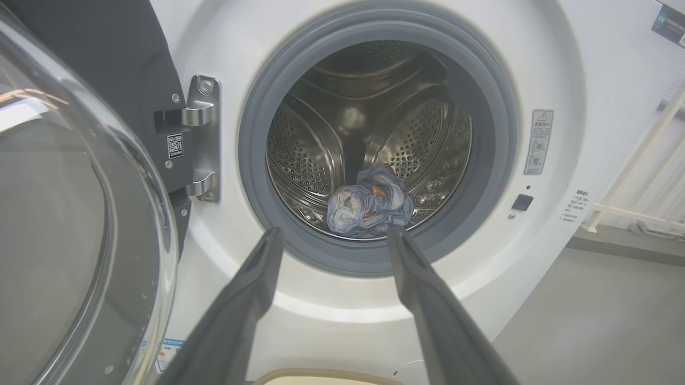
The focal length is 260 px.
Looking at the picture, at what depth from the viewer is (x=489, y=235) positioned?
0.356m

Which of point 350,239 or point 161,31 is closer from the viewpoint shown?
point 161,31

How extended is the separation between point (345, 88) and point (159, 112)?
1.337 feet

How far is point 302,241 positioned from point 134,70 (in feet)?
0.815

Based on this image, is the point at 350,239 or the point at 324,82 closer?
the point at 350,239

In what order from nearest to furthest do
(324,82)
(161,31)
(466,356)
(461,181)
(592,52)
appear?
(466,356)
(161,31)
(592,52)
(461,181)
(324,82)

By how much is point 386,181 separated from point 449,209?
4.75 inches

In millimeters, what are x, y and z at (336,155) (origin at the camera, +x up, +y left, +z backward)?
(73, 14, -599)

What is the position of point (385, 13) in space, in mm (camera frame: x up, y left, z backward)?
(155, -37, -227)

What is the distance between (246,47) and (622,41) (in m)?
0.360

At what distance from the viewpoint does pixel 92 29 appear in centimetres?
12.7

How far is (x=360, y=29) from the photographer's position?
23.2 cm

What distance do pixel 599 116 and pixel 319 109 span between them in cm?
44.4

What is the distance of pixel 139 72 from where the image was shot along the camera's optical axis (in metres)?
0.162

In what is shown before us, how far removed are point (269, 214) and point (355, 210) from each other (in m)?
0.165

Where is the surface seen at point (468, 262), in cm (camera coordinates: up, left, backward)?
(-11.0, -18.2, -37.6)

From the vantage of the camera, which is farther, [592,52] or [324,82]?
[324,82]

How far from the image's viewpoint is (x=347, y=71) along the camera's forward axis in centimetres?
52.4

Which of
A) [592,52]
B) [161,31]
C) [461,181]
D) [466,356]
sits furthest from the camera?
[461,181]

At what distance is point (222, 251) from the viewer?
0.331 meters

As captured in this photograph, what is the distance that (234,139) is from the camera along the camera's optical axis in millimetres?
273

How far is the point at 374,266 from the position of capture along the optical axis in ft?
1.217

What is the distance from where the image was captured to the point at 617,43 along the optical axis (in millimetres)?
234
